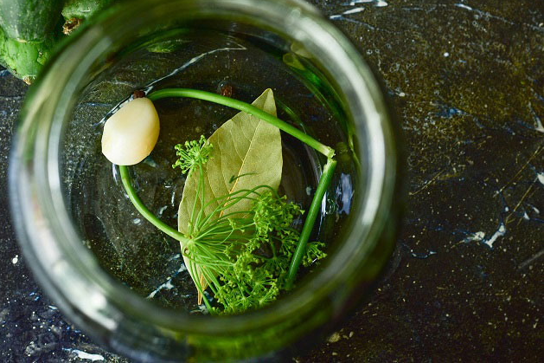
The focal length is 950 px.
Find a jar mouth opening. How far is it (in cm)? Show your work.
Pixel: (72, 77)
Endpoints: (13, 212), (380, 91)
Span in pixels = sqrt((380 - 13)**2 + (212 - 91)**2) = 386 px
Real span ~ 9.8 cm
Distance from the camera = focal length * real span / span in pixels = 950 * 9.8 / 386 = 24.1 cm
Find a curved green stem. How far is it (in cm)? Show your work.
Pixel: (246, 109)
Endpoints: (152, 92), (334, 152)
Span in pixels = sqrt((334 - 152)**2 + (152 - 92)**2) = 192 px
Real span ~ 5.6 cm
Distance from the camera = focal length * real span / span in pixels = 950 * 5.6 / 192 = 27.7 cm
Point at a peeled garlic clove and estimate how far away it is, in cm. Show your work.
Pixel: (131, 132)
Endpoints: (112, 162), (150, 100)
Span in pixels = sqrt((150 - 112)**2 + (162 - 100)**2) = 73 px
Real span ~ 2.2 cm
Distance from the camera = focal length * real span / span in pixels = 950 * 2.2 / 73 = 28.6 cm
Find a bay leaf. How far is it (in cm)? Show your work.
Pixel: (235, 164)
Endpoints: (183, 257), (275, 105)
Span in pixels = sqrt((275 - 183)**2 + (257 - 105)**2) = 178 px
Real span ~ 5.3 cm
Distance from the camera = focal length * real span / span in pixels = 950 * 5.3 / 178 = 28.3 cm
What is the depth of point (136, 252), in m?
0.286
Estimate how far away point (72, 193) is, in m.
0.284
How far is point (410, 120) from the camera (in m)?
0.327
